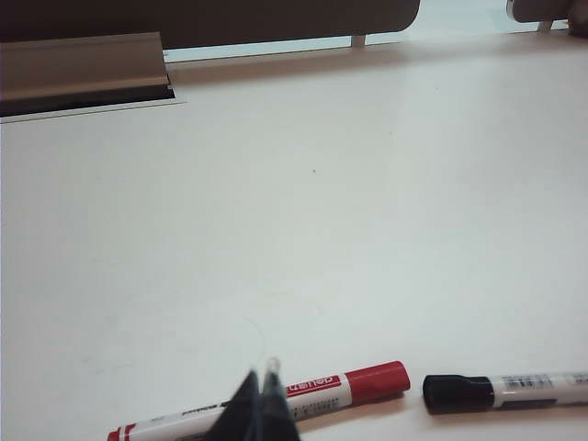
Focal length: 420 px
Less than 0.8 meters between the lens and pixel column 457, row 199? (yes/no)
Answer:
Yes.
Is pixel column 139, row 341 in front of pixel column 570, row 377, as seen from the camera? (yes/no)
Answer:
No.
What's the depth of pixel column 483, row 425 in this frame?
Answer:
0.203 meters.
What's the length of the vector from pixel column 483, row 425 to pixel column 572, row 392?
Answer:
0.048 meters.
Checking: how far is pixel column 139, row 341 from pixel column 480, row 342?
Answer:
0.197 meters.
